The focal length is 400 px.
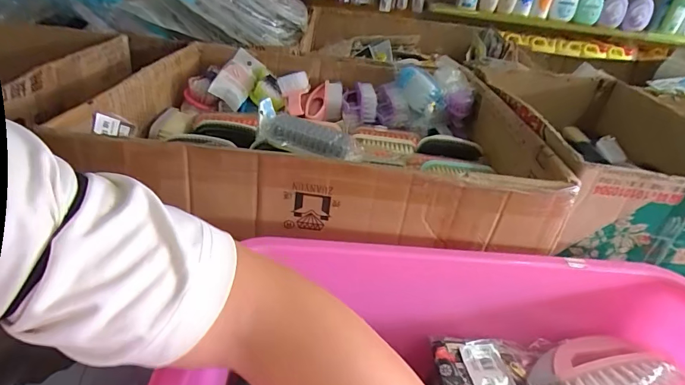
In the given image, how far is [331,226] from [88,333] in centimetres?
29.7

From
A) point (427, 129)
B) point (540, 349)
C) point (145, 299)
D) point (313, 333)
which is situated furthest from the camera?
point (427, 129)

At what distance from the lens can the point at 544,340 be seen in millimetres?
486

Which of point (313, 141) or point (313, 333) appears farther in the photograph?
point (313, 141)

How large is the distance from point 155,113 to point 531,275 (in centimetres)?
60.5

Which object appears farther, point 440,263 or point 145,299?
point 440,263

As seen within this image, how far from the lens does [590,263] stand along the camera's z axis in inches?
18.04

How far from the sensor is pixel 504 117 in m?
0.629

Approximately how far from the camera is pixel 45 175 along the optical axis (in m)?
0.197

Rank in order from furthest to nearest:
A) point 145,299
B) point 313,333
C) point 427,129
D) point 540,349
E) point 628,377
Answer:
point 427,129
point 540,349
point 628,377
point 313,333
point 145,299

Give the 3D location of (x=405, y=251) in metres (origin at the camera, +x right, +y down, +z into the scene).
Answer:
(0.069, 0.064, 0.441)

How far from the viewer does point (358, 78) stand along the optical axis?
863 millimetres

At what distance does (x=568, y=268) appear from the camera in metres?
0.451

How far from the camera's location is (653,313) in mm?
454

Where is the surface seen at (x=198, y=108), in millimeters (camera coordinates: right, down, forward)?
(-256, -150, 718)

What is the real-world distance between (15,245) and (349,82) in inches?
29.19

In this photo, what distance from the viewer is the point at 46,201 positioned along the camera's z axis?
7.62 inches

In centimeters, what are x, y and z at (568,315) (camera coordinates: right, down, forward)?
(26.6, 14.6, 47.5)

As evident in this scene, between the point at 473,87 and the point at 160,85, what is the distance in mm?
560

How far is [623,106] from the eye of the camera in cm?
82.4

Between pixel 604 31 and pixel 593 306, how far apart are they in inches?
91.49

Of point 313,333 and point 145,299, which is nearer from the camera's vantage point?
point 145,299
